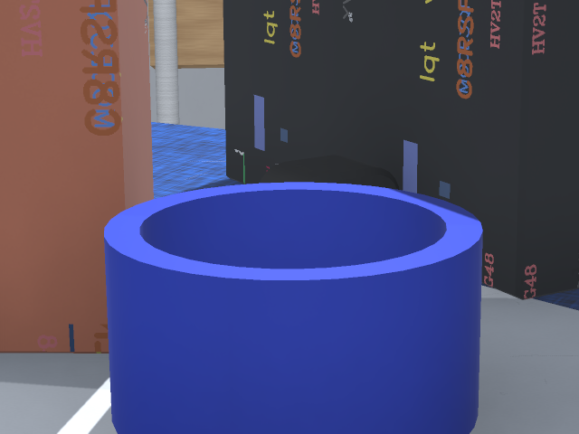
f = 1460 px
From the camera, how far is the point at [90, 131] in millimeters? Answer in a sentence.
From where the picture was taken, the point at [90, 131] is about 396mm away.
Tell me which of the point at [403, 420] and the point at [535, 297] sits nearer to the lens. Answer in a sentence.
In the depth comparison of the point at [403, 420] and the point at [535, 297], the closer one is the point at [403, 420].
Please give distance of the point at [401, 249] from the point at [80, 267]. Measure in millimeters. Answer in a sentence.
The point at [401, 249] and the point at [80, 267] are 90mm apart.
